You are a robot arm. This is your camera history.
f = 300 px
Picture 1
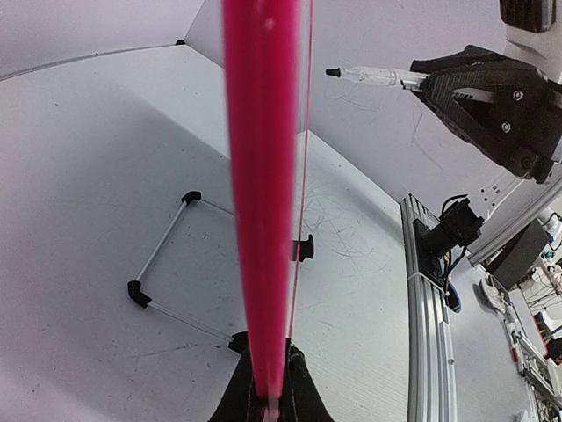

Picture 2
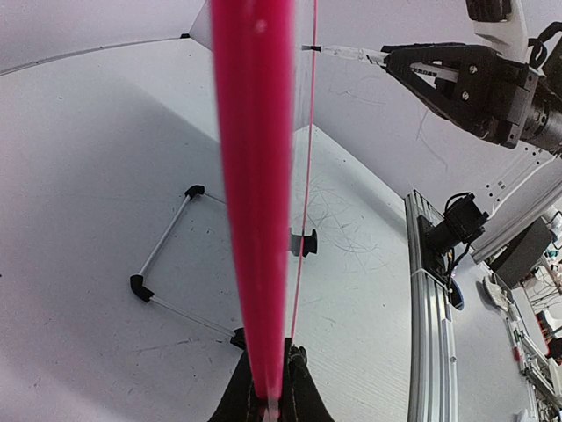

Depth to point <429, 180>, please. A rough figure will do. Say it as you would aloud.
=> Seventy-one centimetres.
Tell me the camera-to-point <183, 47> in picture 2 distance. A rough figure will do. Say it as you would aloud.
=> Sixty-three centimetres.
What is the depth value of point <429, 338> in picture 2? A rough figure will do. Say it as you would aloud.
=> Thirty-nine centimetres.
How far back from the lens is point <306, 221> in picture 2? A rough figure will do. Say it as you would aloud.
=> Forty-three centimetres.
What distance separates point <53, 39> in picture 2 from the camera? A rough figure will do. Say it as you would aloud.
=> Thirty-five centimetres.
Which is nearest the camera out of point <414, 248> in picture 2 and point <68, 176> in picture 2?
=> Point <68, 176> in picture 2.
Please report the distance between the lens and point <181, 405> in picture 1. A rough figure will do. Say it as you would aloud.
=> Nineteen centimetres.
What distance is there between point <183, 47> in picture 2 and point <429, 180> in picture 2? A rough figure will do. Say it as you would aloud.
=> Seventy centimetres.
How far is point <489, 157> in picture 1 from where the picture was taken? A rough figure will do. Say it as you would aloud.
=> Fifteen centimetres.
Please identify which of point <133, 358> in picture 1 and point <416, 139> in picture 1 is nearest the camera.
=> Point <133, 358> in picture 1.
